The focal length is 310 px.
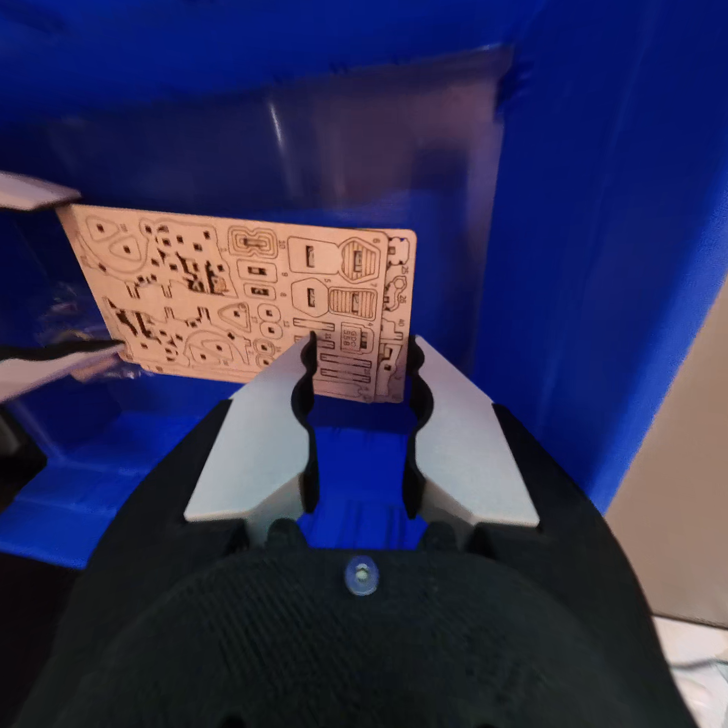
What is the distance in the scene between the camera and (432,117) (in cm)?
11.9

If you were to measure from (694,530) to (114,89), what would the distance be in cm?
38.6

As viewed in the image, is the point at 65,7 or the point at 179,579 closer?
the point at 179,579

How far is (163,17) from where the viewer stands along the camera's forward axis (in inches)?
3.31

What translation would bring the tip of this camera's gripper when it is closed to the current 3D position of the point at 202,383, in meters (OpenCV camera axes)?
(-0.113, 0.028, 0.062)

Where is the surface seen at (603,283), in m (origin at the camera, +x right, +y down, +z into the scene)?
(0.050, -0.017, 0.064)

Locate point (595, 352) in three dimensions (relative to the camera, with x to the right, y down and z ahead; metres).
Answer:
(0.051, -0.003, 0.068)

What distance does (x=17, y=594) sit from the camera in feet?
1.163

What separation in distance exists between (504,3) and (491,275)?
8.1 cm

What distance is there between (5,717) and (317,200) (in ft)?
2.088

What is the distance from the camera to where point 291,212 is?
14.6 cm

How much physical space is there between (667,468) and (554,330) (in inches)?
6.69

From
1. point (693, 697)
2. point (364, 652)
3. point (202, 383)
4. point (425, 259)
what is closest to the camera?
point (364, 652)

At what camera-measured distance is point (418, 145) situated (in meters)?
0.124

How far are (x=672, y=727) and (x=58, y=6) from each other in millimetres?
186

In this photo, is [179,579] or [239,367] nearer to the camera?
[179,579]

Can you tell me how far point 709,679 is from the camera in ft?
0.853

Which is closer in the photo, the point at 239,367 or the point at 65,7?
the point at 65,7

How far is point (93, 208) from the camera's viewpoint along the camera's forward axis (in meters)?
0.148

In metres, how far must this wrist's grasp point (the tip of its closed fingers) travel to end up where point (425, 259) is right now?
0.046

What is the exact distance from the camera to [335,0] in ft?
0.265

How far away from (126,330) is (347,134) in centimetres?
16.5

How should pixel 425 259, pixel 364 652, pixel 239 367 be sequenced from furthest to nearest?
pixel 239 367, pixel 425 259, pixel 364 652

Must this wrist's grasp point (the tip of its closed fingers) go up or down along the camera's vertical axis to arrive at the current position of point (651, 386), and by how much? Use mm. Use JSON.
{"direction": "down", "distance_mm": 19}

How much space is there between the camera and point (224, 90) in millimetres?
127

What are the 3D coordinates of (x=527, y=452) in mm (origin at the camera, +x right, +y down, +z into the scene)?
(41, 22, 76)

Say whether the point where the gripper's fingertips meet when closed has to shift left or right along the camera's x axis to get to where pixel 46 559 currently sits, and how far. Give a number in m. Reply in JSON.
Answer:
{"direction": "left", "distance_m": 0.166}
